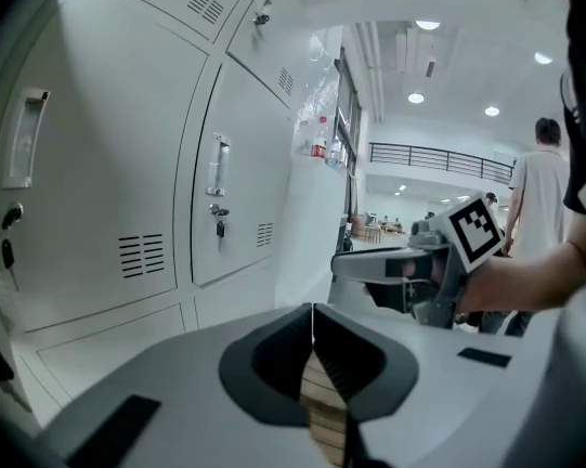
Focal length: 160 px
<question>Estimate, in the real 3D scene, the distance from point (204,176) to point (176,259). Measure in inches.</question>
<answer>It comes to 5.9 inches.</answer>
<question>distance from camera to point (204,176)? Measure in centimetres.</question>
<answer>It's 25.6 centimetres away.</answer>
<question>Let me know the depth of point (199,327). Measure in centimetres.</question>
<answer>30.9 centimetres.</answer>
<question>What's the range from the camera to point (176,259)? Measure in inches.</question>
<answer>9.9 inches or so.</answer>
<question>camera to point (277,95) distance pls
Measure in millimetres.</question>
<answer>It's 356 millimetres away.</answer>
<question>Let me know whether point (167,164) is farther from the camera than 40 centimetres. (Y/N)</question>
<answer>N</answer>
